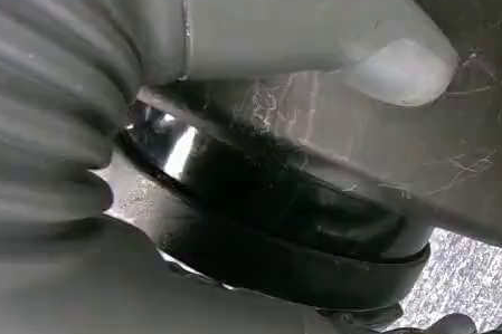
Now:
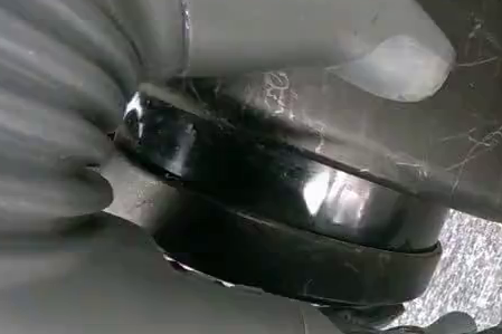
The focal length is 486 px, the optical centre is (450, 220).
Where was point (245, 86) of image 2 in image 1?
[233, 105]
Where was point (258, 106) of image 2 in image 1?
[245, 125]
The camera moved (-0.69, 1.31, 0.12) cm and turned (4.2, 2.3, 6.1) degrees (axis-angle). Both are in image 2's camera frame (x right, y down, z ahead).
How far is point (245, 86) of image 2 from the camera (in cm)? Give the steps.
Same point in image 1: (233, 105)
Lens distortion: small
Without the rotation = (233, 105) rotated by (-4.2, -2.3, -6.1) degrees = (203, 165)
Parallax in y = 165 − 86 = 79 px
Pixels from centre = 165 − 220 = -55 px
Depth = (focal length × move down − pixels from centre × move ahead) / parallax = (486 × 1.31 − (-55) × 0.12) / 79 = (636.66 − (-6.6)) / 79 = 643.26 / 79 = 8.1 cm
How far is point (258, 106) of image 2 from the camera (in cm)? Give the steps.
Same point in image 1: (245, 125)
Lens distortion: small
Without the rotation = (245, 125) rotated by (-4.2, -2.3, -6.1) degrees = (217, 184)
Parallax in y = 184 − 106 = 78 px
Pixels from centre = 184 − 220 = -36 px
Depth = (focal length × move down − pixels from centre × move ahead) / parallax = (486 × 1.31 − (-36) × 0.12) / 78 = (636.66 − (-4.32)) / 78 = 640.98 / 78 = 8.2 cm
